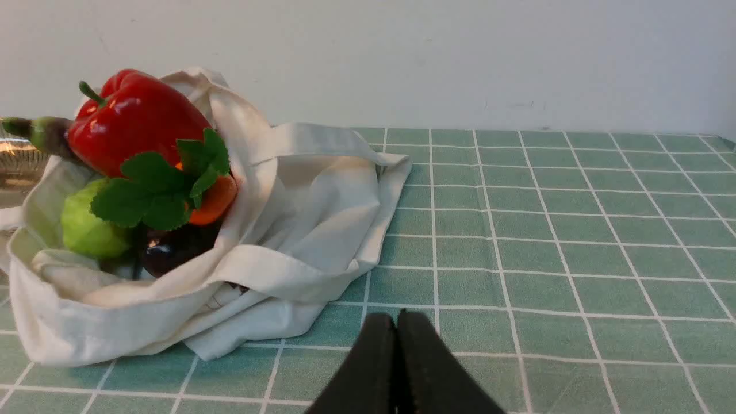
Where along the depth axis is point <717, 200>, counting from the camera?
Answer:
20.8 in
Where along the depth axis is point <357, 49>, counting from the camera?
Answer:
22.5 in
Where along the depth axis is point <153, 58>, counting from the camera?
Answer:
22.6 in
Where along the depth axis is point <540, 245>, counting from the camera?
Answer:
17.9 in
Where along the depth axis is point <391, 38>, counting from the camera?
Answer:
22.1 in
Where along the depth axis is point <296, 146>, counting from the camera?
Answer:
15.3 in
